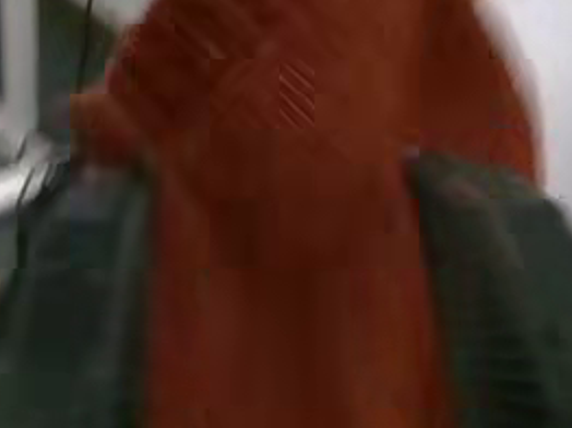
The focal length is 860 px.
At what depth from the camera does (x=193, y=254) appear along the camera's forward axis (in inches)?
3.99

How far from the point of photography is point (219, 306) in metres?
0.103

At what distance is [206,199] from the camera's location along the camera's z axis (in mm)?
100

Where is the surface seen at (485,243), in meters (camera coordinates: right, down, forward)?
(0.018, 0.002, 0.080)

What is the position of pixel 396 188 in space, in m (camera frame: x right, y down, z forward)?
(0.012, -0.003, 0.099)

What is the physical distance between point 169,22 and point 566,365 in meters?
0.052

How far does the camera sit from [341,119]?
0.098 meters

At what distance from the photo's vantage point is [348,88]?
98 mm

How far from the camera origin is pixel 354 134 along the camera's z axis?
9.9cm

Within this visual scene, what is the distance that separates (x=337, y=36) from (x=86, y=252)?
0.130ft

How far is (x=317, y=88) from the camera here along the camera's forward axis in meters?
0.097

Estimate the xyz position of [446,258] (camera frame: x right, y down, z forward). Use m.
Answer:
(0.016, 0.004, 0.087)

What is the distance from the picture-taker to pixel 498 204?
83mm

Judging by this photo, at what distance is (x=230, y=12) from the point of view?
92mm
